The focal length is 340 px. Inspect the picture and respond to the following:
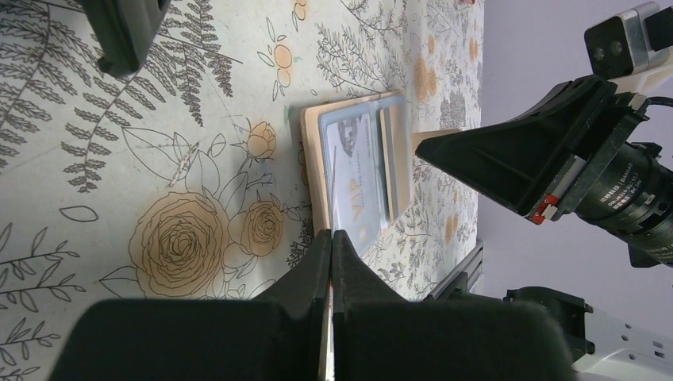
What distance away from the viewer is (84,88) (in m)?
0.094

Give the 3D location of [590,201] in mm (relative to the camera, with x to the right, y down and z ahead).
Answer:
(170, 5, 228)

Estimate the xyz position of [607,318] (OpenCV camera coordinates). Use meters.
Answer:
(0.300, 0.139, 0.375)

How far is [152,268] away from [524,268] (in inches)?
29.48

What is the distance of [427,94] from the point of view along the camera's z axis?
362mm

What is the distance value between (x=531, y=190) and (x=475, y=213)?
17.13 inches

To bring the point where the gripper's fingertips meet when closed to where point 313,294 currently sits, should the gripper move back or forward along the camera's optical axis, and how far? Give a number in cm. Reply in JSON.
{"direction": "back", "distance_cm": 7.0}

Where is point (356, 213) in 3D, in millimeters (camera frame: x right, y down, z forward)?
(12, 12, 216)

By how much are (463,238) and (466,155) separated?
0.356 meters

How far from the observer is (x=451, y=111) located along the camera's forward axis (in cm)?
45.7

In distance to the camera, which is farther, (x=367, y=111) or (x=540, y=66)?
(x=540, y=66)

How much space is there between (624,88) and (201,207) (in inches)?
10.95

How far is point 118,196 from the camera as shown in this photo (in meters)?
0.103

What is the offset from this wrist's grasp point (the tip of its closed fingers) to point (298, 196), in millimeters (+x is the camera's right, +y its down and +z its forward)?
(-19, -17, 30)

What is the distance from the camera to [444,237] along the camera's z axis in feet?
1.482

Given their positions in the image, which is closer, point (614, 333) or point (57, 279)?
point (57, 279)

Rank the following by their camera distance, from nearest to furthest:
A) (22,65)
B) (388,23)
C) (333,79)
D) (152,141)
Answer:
(22,65) < (152,141) < (333,79) < (388,23)

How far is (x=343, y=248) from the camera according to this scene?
11.7 centimetres

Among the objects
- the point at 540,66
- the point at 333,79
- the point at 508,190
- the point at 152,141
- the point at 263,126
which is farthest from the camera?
the point at 540,66

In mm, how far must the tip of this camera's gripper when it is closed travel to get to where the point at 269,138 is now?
54

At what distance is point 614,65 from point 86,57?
0.308 metres

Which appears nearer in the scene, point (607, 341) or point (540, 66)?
point (607, 341)

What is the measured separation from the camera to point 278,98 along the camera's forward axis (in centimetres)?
16.2

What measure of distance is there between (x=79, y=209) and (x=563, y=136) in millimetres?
257

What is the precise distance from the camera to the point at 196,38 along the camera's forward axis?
4.84 inches

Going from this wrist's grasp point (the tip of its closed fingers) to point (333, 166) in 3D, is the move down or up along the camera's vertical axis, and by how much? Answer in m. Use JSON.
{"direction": "up", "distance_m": 0.034}

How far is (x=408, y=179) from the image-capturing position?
0.294 meters
